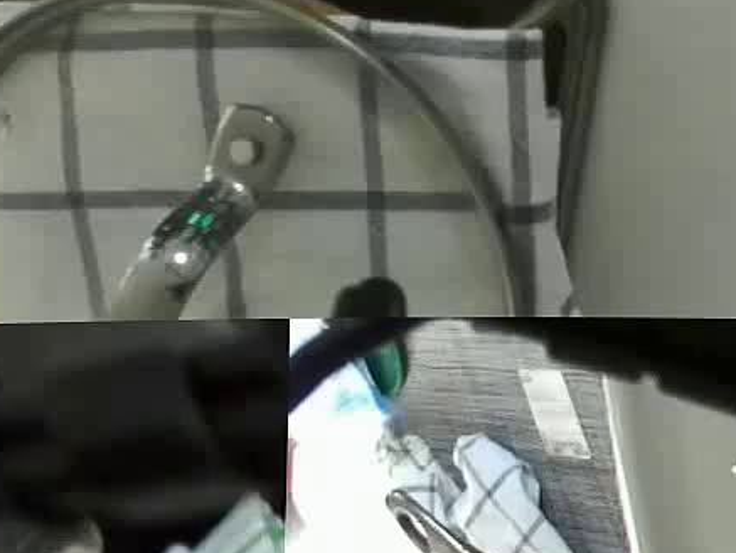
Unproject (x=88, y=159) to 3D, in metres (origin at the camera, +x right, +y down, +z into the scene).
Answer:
(-0.081, -0.035, 0.372)

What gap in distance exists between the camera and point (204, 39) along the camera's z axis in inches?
13.71

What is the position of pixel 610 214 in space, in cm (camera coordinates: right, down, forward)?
(7.1, -1.8, 35.5)

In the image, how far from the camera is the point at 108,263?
38.1 centimetres

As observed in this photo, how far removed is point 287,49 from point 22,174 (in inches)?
3.73

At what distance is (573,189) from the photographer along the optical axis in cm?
35.5

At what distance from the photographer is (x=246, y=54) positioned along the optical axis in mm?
346

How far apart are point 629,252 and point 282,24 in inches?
4.68

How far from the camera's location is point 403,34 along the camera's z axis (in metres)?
0.33

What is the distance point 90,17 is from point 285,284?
0.09 metres

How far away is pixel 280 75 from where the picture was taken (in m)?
0.34

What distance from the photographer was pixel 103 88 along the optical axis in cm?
36.3

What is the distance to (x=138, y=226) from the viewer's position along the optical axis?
1.225 feet
